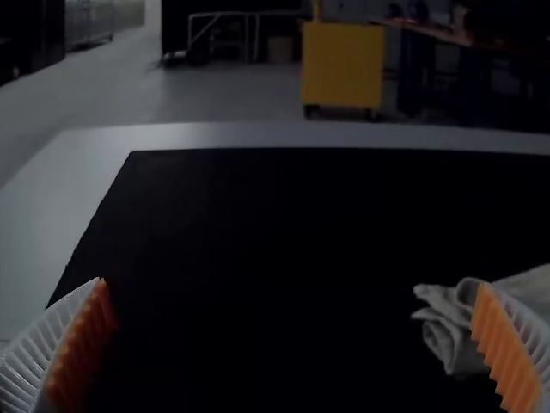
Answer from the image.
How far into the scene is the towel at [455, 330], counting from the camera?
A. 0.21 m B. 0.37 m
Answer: B
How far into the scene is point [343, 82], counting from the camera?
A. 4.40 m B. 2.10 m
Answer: A
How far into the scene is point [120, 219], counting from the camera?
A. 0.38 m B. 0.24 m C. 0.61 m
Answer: C
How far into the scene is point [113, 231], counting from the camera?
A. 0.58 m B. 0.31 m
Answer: A
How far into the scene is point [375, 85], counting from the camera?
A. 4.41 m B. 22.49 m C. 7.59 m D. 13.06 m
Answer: A
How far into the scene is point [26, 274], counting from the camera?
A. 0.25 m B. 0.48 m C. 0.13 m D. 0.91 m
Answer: B
